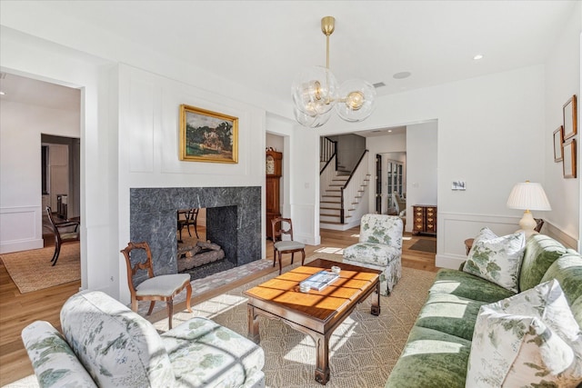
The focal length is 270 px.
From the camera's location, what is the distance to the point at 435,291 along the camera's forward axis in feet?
7.72

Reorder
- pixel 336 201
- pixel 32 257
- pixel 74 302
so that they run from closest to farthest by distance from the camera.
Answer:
pixel 74 302
pixel 32 257
pixel 336 201

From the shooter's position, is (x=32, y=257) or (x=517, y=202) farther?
(x=32, y=257)

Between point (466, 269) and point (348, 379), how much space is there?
1664 mm

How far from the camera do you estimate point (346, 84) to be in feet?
9.16

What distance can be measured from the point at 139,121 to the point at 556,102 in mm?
4879

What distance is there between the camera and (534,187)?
9.68 ft

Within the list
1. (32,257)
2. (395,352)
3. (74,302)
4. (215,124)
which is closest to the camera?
(74,302)

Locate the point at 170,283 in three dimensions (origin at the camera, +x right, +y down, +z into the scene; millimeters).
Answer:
(-1171, 866, 2621)

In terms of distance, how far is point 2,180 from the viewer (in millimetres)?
5168

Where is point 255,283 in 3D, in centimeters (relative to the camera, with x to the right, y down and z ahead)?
(-50, 124, 374)

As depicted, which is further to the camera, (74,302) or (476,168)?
(476,168)

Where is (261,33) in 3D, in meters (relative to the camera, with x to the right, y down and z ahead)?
(-0.32, -1.75, 2.94)

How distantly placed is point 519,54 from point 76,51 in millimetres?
5158

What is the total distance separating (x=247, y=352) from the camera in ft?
4.99

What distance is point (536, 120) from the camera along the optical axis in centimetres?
375

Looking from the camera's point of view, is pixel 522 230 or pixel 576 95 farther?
pixel 522 230

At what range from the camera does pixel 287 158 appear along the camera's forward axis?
629 centimetres

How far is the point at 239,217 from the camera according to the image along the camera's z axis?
14.8ft

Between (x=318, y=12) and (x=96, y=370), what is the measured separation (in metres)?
2.99

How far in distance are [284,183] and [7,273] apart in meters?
4.94

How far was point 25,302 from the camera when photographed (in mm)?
3150

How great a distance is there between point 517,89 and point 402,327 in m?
3.75
